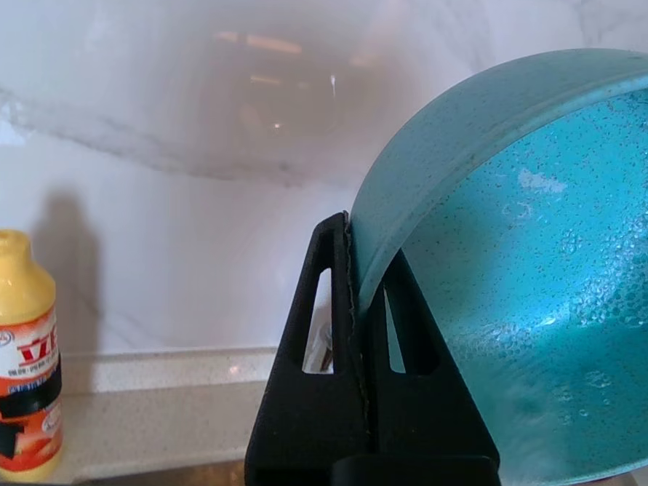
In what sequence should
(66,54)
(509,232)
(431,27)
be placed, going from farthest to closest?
1. (431,27)
2. (66,54)
3. (509,232)

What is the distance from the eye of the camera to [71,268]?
1.417ft

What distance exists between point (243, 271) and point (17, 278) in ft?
0.747

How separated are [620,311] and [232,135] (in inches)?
13.25

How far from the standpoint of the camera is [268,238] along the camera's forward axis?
1.606 ft

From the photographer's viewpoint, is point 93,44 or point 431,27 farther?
point 431,27

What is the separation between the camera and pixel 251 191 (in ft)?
1.507

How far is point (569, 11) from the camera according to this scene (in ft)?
1.612

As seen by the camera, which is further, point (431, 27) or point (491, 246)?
point (431, 27)

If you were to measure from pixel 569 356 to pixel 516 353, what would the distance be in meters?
0.019

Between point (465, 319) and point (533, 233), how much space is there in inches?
1.66

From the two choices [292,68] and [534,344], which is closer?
[534,344]

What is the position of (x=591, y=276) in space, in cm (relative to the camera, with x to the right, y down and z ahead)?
(10.3, 1.3, 18.6)

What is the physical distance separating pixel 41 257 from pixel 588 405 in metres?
0.430

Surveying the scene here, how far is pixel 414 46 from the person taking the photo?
0.449 m

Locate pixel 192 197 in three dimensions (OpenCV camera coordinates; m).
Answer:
(-0.124, -0.043, 0.442)

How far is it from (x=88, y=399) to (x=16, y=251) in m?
0.246

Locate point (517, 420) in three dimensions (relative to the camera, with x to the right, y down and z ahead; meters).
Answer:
(0.072, 0.067, 0.179)

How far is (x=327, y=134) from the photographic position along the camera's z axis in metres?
0.461

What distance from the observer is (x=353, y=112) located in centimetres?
45.8

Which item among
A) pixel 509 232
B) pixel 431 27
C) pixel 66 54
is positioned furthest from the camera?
pixel 431 27

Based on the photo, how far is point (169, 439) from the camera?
465 mm

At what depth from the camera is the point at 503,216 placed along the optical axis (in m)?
0.175
